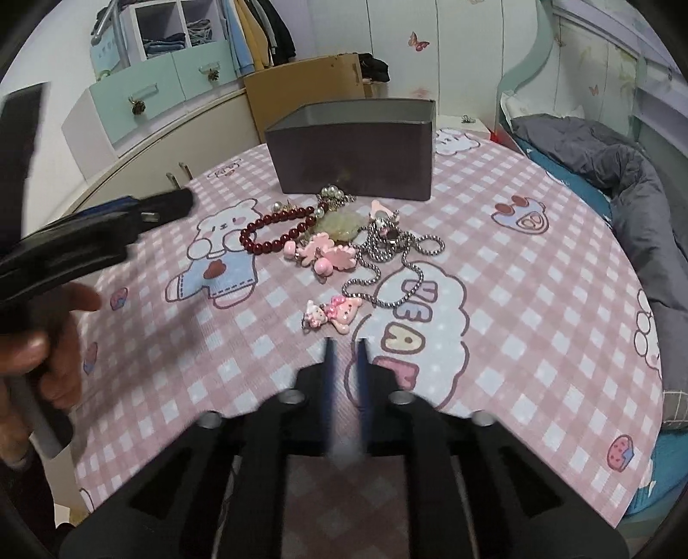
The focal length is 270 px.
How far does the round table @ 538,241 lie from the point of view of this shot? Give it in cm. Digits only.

16.0

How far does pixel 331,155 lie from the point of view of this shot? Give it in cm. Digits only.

20.4

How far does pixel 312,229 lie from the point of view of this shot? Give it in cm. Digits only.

19.0

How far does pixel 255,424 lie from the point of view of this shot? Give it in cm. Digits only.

6.4

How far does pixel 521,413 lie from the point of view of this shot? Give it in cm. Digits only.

9.3

